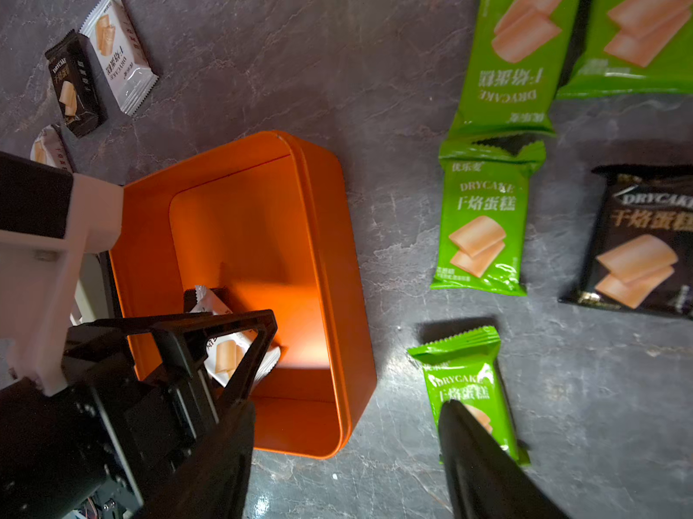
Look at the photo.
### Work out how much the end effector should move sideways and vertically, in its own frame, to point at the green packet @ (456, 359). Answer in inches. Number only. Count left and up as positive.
-2.7, -1.8

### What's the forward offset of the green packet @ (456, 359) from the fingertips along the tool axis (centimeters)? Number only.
7.1

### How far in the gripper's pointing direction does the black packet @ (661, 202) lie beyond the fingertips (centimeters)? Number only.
6.5

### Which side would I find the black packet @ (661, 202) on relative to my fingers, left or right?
right

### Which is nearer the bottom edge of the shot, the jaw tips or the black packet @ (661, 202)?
the jaw tips

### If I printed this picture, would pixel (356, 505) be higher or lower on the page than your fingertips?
lower

